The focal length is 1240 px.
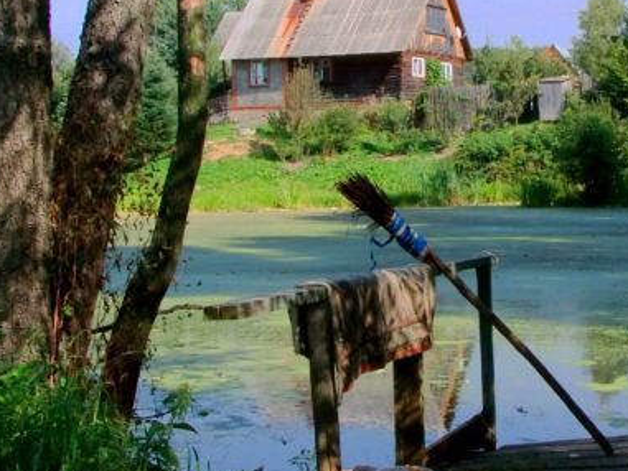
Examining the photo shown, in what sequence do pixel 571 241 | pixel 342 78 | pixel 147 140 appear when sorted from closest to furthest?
pixel 147 140
pixel 571 241
pixel 342 78

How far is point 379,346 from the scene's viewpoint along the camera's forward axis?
19.1ft

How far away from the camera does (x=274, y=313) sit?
12.7 m

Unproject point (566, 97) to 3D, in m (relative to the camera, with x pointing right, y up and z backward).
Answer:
(6.94, 3.79, -33.68)

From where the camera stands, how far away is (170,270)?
191 inches

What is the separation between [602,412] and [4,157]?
4.79 m

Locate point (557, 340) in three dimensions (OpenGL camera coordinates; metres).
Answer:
(2.05, -0.88, -10.36)

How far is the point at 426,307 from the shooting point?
246 inches

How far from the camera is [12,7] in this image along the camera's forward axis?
4308 millimetres

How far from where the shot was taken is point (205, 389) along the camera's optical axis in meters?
8.90

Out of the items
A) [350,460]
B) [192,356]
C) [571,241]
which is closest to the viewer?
[350,460]

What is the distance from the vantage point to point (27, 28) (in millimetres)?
4342

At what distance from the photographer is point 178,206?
484 cm

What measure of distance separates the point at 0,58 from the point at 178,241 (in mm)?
969

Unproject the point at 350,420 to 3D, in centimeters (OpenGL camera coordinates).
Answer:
(24, -118, -805)

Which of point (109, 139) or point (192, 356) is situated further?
point (192, 356)

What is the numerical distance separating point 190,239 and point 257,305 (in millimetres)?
14580

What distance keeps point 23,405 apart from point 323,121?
105 feet

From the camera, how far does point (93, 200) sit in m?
4.70

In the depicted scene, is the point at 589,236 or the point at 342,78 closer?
the point at 589,236

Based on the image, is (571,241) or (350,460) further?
(571,241)

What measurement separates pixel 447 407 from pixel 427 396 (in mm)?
402

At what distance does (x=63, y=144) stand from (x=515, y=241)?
14132mm
